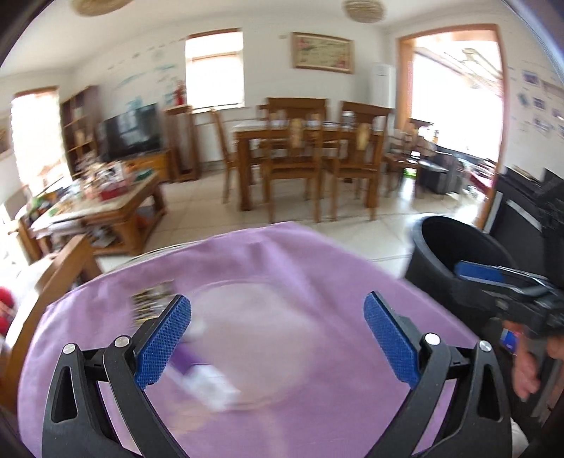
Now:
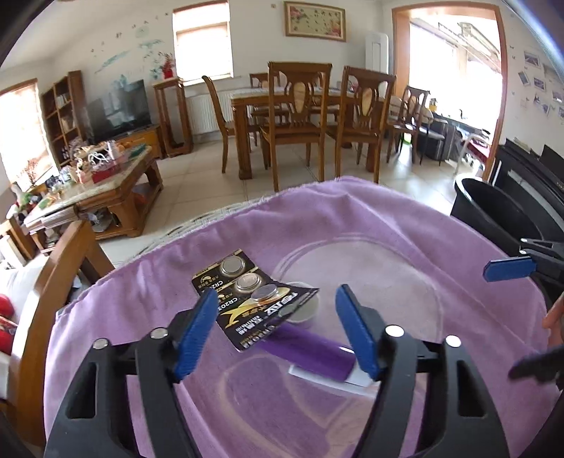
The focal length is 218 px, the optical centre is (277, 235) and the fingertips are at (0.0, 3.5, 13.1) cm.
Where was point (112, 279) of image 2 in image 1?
[84, 289]
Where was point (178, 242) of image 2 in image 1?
[131, 269]
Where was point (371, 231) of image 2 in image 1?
[273, 277]
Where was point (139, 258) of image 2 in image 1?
[104, 276]
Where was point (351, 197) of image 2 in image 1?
[264, 244]
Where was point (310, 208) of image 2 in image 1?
[227, 252]
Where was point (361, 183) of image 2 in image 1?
[291, 229]
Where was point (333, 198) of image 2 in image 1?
[249, 244]
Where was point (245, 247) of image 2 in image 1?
[173, 279]
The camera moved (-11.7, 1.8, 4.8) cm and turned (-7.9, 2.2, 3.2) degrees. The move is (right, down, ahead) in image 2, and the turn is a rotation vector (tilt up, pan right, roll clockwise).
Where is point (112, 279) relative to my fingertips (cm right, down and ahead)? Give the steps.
Same point in image 1: (84, 289)
Lens distortion: too large to triangulate
Estimated depth: about 17.5 cm
Right of the camera: about -17.0 cm
Down from the camera: about 4.5 cm
Offset = (right, down, depth) - fingertips = (-17.0, 4.5, 17.5) - (0.0, 3.5, 13.1) = (-17.0, 1.0, 4.4) cm
Would closing now pinch that exact spot? no
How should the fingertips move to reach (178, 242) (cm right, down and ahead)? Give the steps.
Same point in image 1: (131, 269)
Lens distortion: too large to triangulate
Estimated depth: about 21.5 cm
Right of the camera: about -10.5 cm
Down from the camera: about 0.7 cm
Offset = (right, down, depth) - fingertips = (-10.5, 0.7, 21.5) - (0.0, 3.5, 13.1) = (-10.5, -2.8, 8.4) cm
Would closing now pinch that exact spot? no
